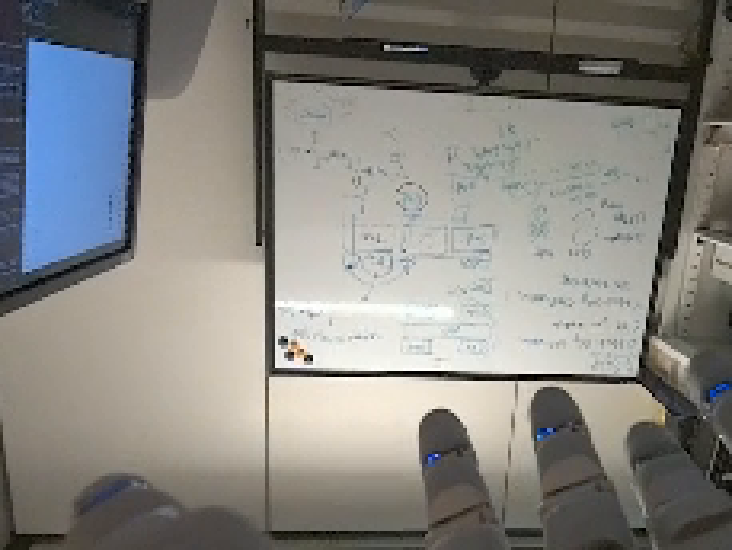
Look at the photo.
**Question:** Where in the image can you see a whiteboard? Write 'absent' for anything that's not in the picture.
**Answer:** (471, 228)

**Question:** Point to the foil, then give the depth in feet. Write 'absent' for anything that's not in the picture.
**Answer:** absent

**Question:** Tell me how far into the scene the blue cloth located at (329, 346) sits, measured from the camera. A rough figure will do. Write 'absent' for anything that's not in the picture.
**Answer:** absent

